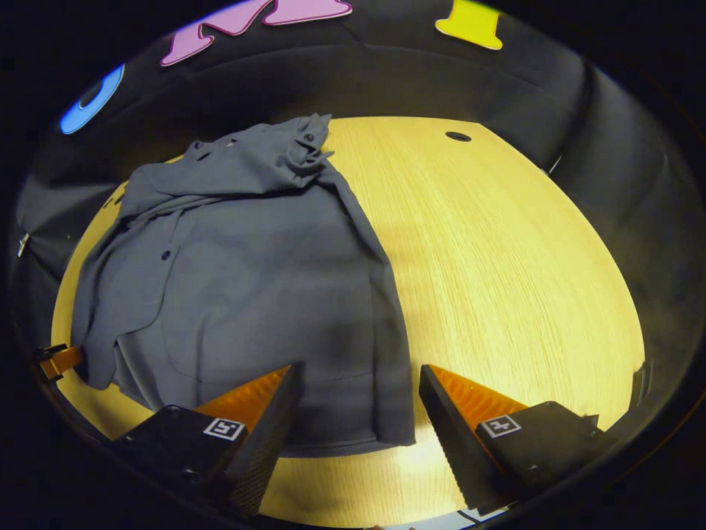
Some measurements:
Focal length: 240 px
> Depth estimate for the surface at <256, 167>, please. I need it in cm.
24.5
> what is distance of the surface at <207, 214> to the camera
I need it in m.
0.260
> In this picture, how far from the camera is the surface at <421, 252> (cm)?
20.8
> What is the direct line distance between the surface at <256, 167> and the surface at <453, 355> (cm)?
29.8
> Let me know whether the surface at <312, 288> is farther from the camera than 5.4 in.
yes
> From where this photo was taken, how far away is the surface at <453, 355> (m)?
0.149
